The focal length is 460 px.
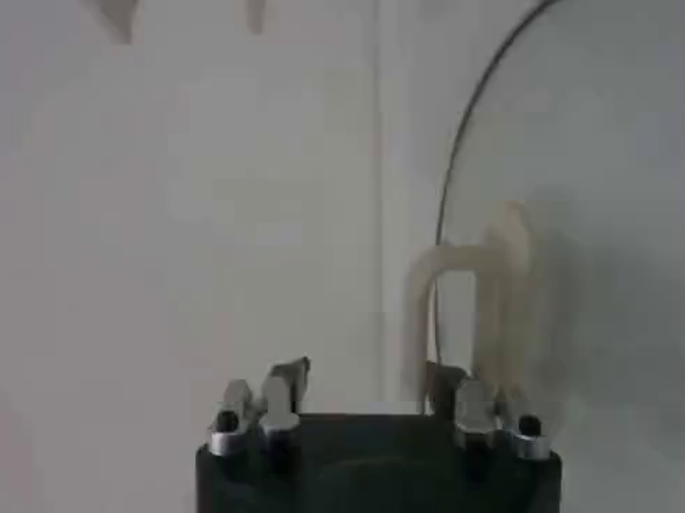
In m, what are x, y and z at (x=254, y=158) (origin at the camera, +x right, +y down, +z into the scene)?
(-0.097, -0.108, 0.507)

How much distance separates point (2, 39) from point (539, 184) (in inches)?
20.66

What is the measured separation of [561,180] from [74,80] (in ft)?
1.58

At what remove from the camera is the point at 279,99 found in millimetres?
499

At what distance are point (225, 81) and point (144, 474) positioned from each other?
18.68 inches

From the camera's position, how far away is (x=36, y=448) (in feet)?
1.76

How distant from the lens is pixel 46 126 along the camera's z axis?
47.5cm

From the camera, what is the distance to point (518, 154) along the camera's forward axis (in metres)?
0.23

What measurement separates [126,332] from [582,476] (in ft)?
1.57

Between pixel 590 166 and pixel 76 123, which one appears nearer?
pixel 590 166

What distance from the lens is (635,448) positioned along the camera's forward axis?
17.4cm

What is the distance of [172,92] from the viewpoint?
484mm

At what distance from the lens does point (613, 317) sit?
179 millimetres

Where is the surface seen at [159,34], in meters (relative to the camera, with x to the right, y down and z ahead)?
(-0.188, -0.229, 0.472)

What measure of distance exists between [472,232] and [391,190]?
0.20 metres

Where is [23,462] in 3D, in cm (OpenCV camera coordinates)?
(-37.7, 24.3, 53.9)

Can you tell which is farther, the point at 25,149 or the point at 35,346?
the point at 35,346

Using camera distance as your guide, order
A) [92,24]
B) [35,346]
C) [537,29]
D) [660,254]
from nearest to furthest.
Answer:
[660,254] < [537,29] < [92,24] < [35,346]

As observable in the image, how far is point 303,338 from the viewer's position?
0.55 m

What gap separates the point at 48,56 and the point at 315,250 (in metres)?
0.34

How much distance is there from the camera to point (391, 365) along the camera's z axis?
21.05 inches

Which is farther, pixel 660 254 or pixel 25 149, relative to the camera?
pixel 25 149

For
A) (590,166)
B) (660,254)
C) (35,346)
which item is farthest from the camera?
(35,346)
